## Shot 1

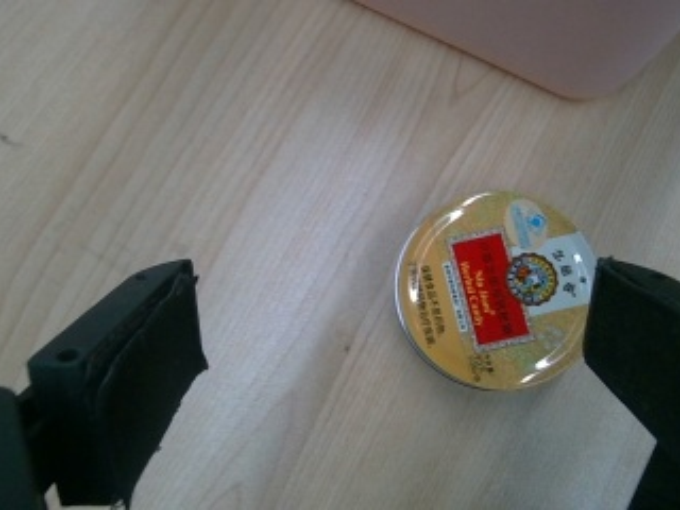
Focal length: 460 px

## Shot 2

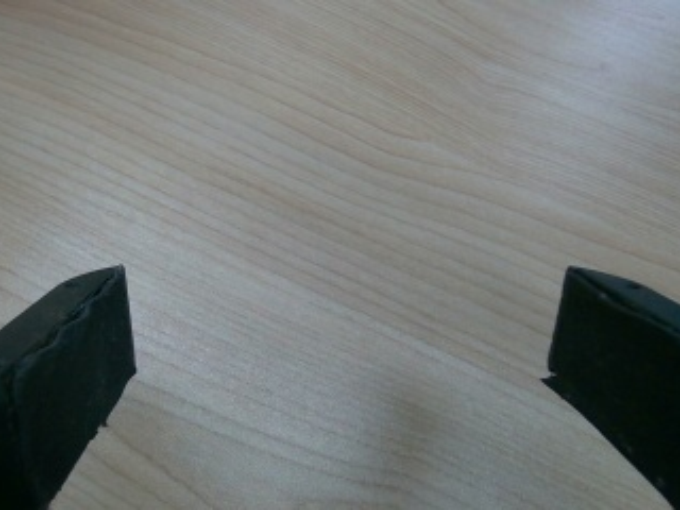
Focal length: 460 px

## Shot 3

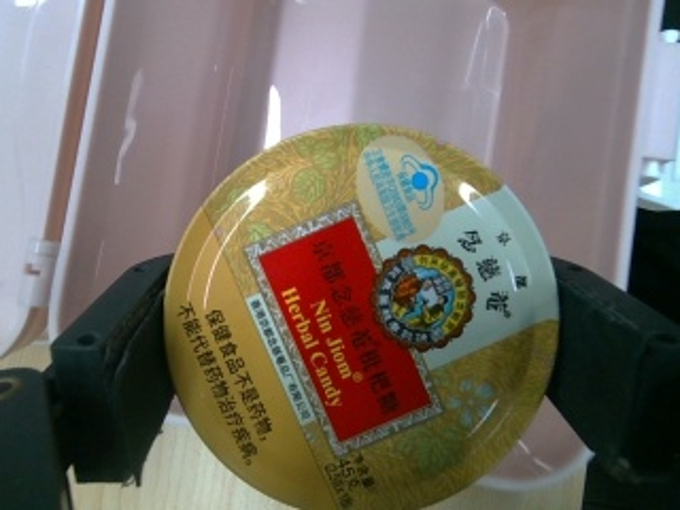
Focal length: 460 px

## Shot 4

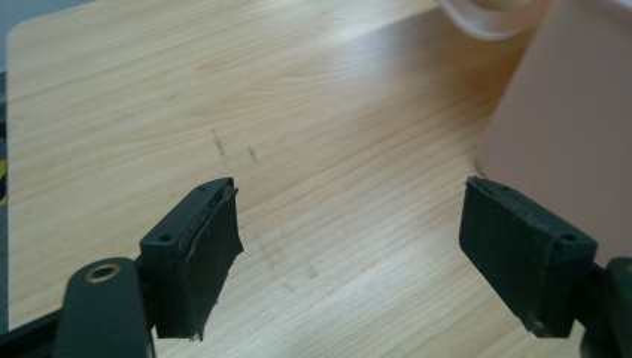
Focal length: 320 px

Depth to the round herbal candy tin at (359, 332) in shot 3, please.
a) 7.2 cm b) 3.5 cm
a
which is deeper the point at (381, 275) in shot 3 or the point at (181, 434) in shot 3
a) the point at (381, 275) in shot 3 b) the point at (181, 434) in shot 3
b
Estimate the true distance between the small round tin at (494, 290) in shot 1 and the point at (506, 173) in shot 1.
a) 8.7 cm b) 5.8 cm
b
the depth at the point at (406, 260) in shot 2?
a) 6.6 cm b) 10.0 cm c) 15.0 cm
c
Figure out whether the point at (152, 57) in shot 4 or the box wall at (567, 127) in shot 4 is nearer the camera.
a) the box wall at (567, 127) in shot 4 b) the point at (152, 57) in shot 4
a
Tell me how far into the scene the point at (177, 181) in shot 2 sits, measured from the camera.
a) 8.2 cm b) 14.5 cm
b
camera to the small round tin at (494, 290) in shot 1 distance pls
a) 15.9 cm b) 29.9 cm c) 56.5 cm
a
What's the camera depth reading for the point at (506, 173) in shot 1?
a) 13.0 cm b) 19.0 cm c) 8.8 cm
b
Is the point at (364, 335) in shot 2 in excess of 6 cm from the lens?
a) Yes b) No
a
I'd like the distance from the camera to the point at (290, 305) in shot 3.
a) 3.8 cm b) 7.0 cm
b
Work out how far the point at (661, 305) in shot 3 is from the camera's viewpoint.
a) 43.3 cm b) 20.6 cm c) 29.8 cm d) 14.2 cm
c
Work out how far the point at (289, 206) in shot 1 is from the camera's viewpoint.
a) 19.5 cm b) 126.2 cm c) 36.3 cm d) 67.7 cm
a
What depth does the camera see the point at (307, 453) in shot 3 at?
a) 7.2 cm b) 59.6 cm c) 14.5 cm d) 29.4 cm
a
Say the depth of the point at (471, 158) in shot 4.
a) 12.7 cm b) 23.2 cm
b
